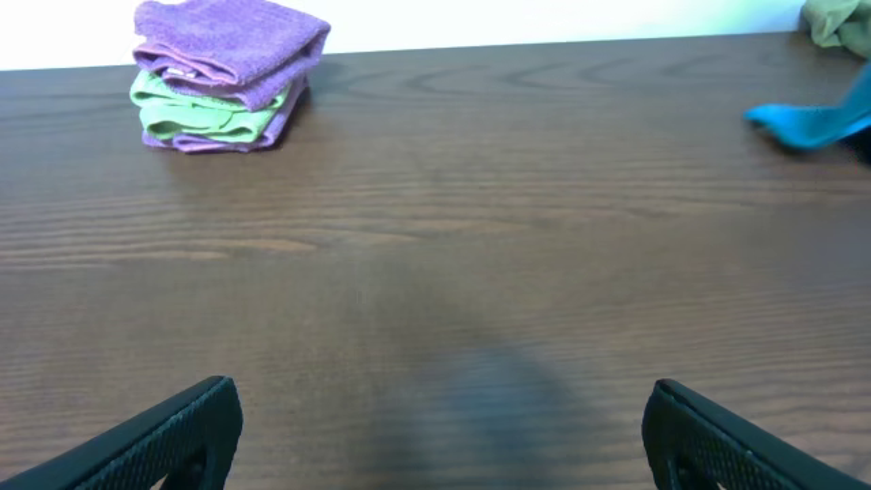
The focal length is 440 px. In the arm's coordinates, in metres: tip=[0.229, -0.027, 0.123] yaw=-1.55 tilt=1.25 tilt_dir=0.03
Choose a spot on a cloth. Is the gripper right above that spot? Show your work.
Cloth: pixel (227, 48)
Where the gripper would land: below the image
Offset right in the image ~ -0.182 m
Offset up in the image ~ 0.339 m
Image right, in the arm's axes = (cos(yaw), sin(yaw)) = (cos(-1.55), sin(-1.55)) = (0.021, -1.000)
Image up, in the arm's axes = (-sin(yaw), cos(yaw)) = (1.000, 0.021)
Move = offset right * image right + offset up * image up = -0.182 * (0.021, -1.000) + 0.339 * (1.000, 0.021) = (0.335, 0.189) m
New position = tip + move = (0.229, -0.027) + (0.335, 0.189) = (0.564, 0.162) m
Length of the move = sqrt(0.335**2 + 0.189**2) = 0.385 m
Lined up (within 0.02 m)? 0.385 >= 0.02, so no
